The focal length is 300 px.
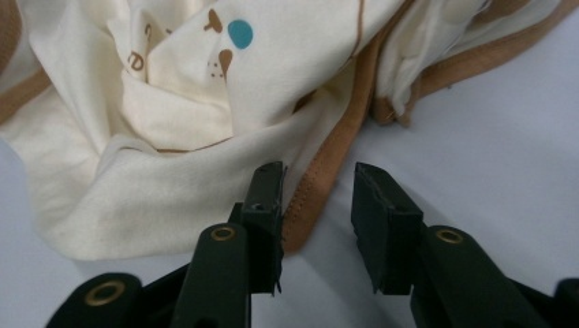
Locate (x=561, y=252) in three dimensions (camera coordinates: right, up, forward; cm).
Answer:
(9.0, -2.9, 9.7)

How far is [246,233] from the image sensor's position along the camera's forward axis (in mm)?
67

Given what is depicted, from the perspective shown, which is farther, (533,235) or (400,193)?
(533,235)

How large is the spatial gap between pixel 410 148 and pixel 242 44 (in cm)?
7.5

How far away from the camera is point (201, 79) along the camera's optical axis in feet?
0.353

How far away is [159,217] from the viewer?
9.4 centimetres

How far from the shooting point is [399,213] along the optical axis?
65mm

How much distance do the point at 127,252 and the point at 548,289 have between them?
131 mm

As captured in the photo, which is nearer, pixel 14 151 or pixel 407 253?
pixel 407 253

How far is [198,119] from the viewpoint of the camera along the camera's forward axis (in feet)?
0.354

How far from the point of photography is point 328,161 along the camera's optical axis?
0.097 m

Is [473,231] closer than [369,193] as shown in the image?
No

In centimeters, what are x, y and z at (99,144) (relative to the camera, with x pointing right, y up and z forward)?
(-7.0, 0.7, 10.9)

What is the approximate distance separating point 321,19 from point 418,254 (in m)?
0.061

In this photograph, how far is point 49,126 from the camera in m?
0.131

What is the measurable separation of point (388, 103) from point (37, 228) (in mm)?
142

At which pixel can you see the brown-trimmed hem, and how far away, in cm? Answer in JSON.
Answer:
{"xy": [321, 185], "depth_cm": 9.6}

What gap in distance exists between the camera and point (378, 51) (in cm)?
11.1
